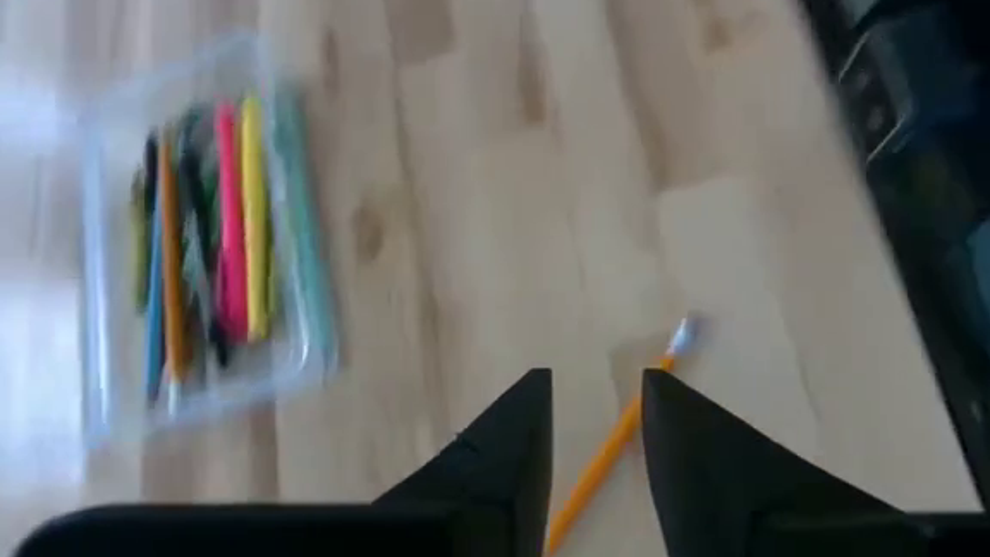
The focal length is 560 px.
Which side should I shove the pink pen at (x=231, y=257) from, left or right, so it slides out of the frame across the more distant side edge? Format: JSON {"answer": "left"}
Seen from the camera, to align the gripper with the pink pen at (x=231, y=257), should I move the gripper right or left? Format: JSON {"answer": "left"}
Where should a robot be, left or right of the yellow pen at (x=253, y=195), to pull it away from the side edge of the picture it's nearest? Format: JSON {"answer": "right"}
